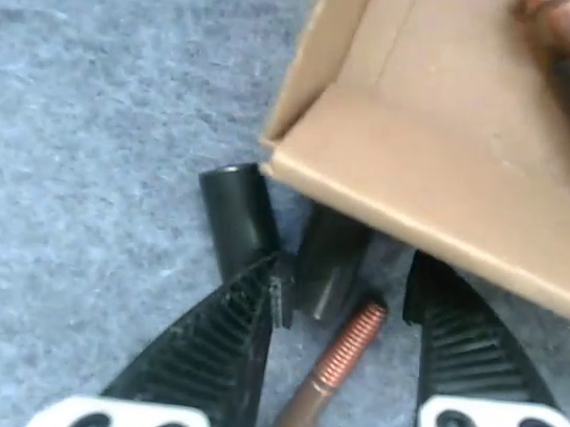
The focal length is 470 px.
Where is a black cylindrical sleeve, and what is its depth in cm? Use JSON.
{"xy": [329, 256], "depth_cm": 12.3}
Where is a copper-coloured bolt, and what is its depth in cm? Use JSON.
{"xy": [337, 351], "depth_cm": 13.6}
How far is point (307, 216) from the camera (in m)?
0.139
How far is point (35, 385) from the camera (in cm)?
15.3
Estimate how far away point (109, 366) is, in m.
0.150
